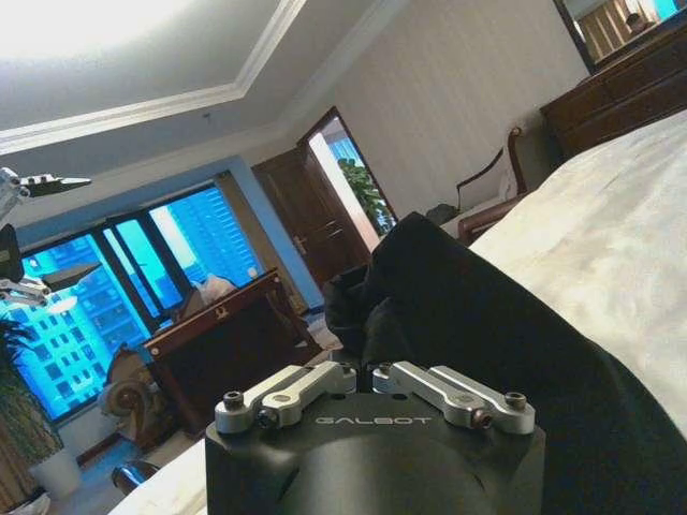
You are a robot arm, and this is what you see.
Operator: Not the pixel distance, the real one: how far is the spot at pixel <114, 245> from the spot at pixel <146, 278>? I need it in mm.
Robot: 457 mm
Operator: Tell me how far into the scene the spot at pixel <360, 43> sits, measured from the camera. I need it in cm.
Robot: 410.0 cm
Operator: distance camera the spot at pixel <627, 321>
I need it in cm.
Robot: 39.4 cm
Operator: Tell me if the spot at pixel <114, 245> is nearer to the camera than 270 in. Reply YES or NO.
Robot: YES
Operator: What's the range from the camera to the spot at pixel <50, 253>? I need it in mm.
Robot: 4014 mm
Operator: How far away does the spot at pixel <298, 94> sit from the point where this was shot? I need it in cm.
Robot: 478.1 cm
